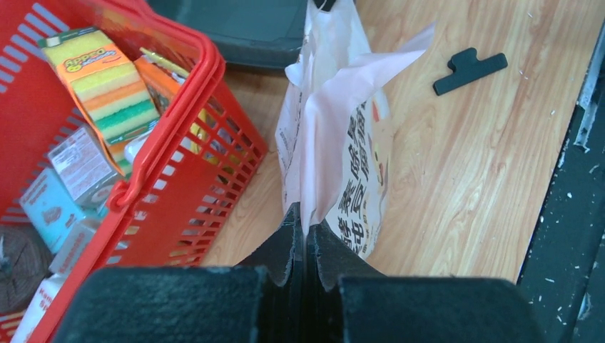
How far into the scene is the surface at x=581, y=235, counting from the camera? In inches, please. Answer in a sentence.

The picture puts the surface at x=581, y=235 at a depth of 14.2 in.

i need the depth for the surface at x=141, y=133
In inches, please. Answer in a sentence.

The surface at x=141, y=133 lies at roughly 15.3 in from the camera.

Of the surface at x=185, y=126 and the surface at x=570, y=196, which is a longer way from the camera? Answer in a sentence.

In terms of distance to the camera, between the surface at x=185, y=126 and the surface at x=570, y=196 the larger belongs to the surface at x=570, y=196.

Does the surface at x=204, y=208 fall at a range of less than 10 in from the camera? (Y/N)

N

